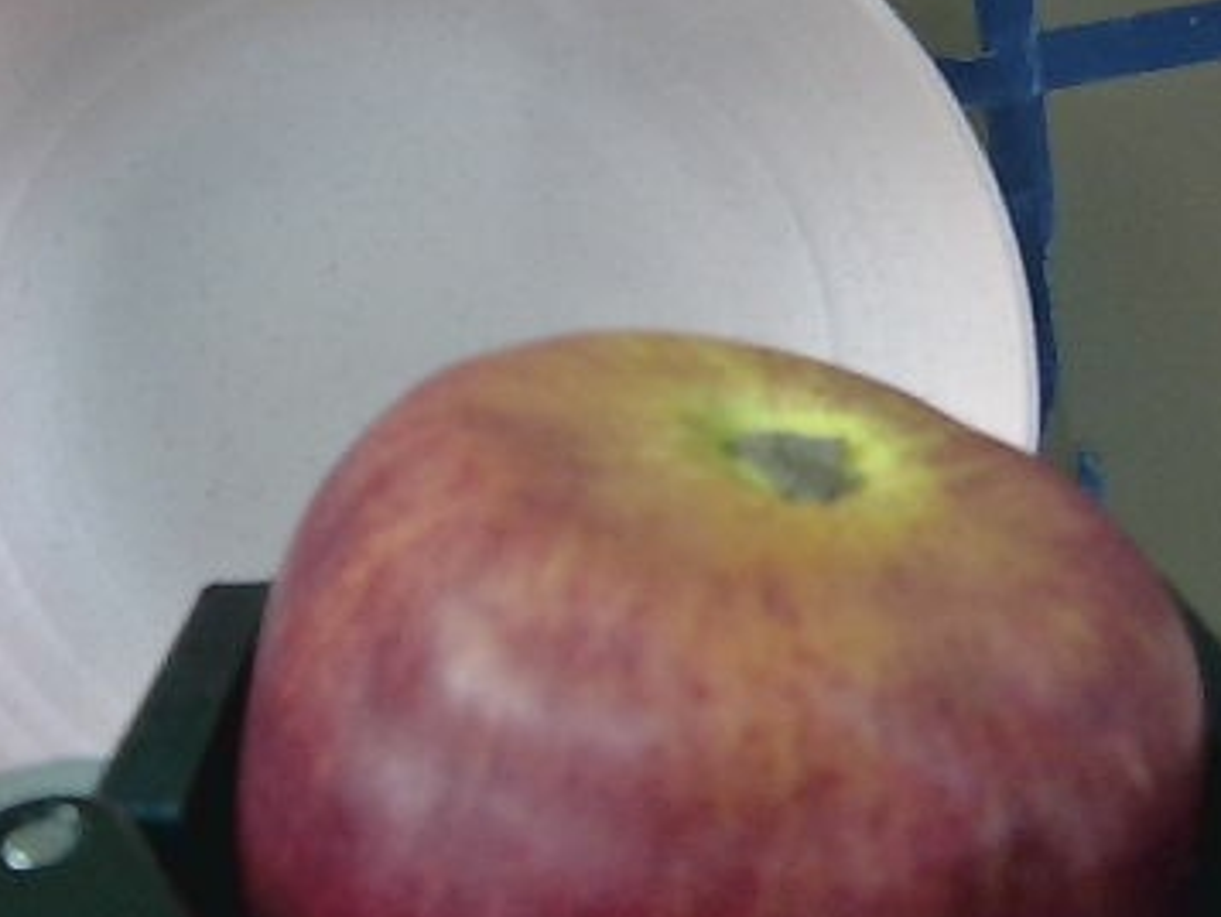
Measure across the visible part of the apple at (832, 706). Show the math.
Physical size ≈ 7.0 cm
Edge pixels: (251, 706), (1198, 706)
Size in the image = 1198 − 251 = 947 px
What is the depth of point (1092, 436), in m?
0.283
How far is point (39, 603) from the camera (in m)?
0.278
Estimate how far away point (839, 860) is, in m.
0.101
